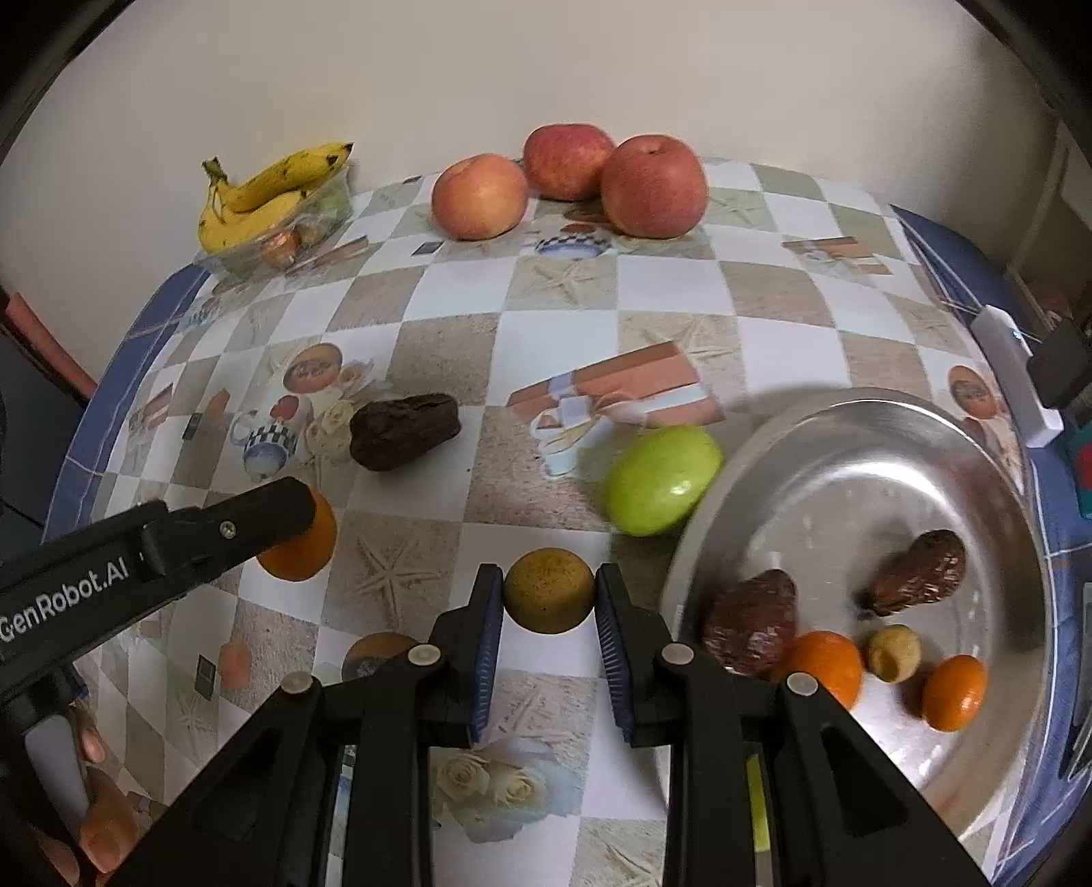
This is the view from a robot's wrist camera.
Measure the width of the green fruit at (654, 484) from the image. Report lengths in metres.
around 0.032 metres
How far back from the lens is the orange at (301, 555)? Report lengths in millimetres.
around 124 millimetres
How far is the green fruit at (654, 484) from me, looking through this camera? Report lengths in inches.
around 5.7 inches
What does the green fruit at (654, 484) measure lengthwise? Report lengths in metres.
around 0.049 metres
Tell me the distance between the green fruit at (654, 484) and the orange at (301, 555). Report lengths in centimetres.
around 12.6 centimetres
